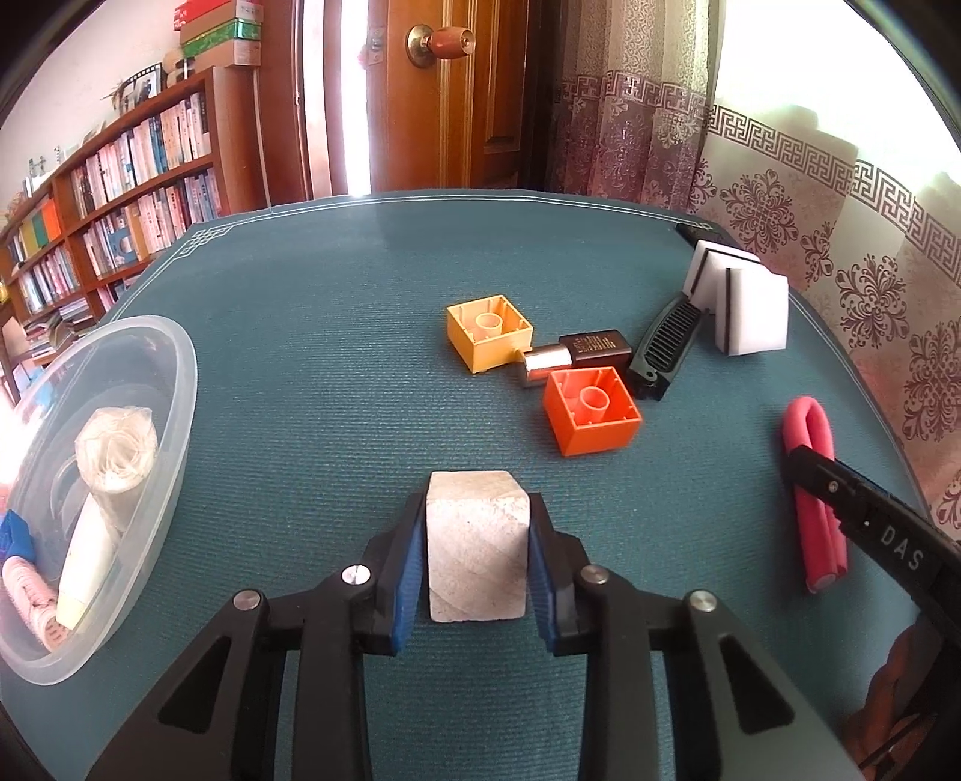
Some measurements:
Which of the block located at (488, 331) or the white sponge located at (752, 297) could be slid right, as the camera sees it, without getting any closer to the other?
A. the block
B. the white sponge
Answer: B.
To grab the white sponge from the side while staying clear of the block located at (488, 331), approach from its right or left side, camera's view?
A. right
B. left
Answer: A.
